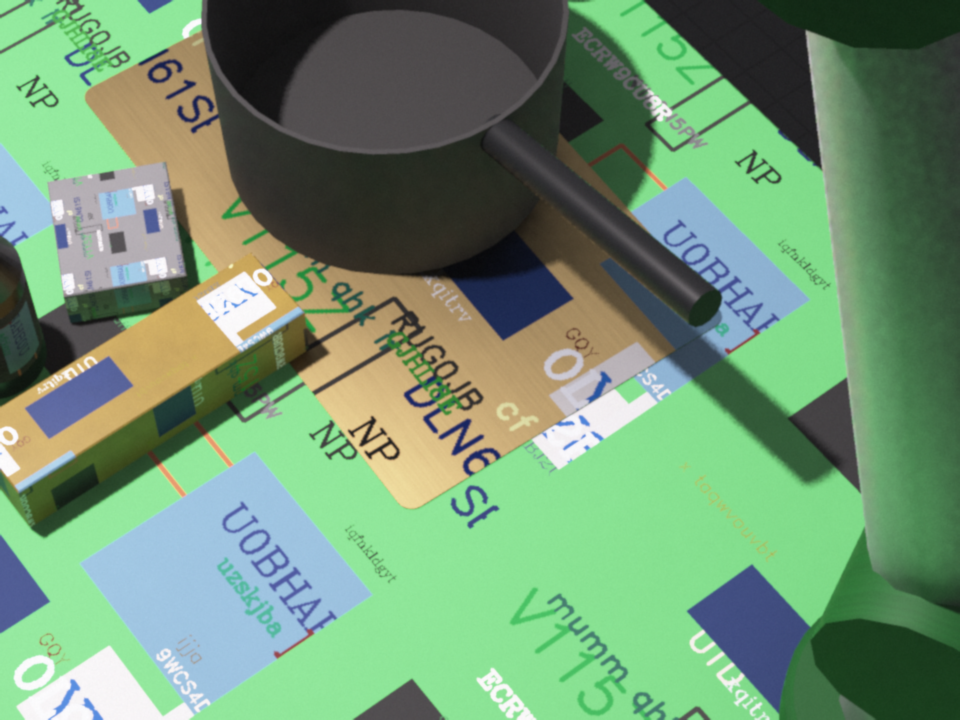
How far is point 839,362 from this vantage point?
1.298 metres

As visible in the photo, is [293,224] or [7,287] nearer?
[7,287]

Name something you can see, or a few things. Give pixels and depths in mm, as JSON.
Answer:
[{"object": "pot", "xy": [409, 101], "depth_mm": 1391}]

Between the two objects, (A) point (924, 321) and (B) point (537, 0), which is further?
(B) point (537, 0)

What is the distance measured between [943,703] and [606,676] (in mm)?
220

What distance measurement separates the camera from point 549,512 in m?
1.249

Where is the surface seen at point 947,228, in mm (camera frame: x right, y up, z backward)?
(159, 45, -803)

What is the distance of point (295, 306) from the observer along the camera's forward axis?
4.172 feet

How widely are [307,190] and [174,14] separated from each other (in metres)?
0.218

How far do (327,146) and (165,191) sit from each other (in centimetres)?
13.6

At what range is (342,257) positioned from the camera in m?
1.321

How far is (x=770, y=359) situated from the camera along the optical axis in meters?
1.300

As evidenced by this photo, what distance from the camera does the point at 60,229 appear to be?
131.3 centimetres

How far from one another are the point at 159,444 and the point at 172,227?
0.417 feet

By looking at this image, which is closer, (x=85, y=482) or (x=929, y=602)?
(x=929, y=602)

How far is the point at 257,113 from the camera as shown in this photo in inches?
49.03

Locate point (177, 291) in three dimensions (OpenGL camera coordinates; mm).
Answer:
(-167, 38, -1308)

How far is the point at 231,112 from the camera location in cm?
127.3
